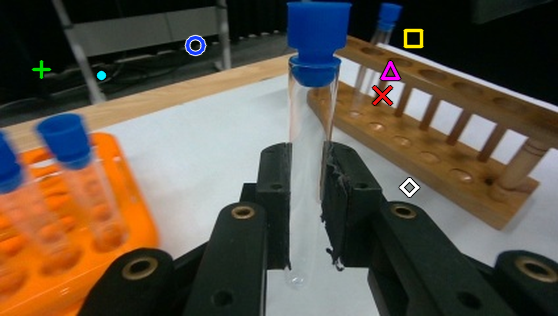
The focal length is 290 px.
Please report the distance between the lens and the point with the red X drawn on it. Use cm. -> 32.3 cm.
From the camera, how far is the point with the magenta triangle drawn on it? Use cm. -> 24.3 cm.
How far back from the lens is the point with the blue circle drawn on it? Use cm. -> 206.2 cm.
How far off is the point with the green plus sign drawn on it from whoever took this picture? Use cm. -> 162.3 cm.
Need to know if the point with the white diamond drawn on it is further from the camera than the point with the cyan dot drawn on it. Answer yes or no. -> No.
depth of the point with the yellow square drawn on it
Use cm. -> 104.5 cm.
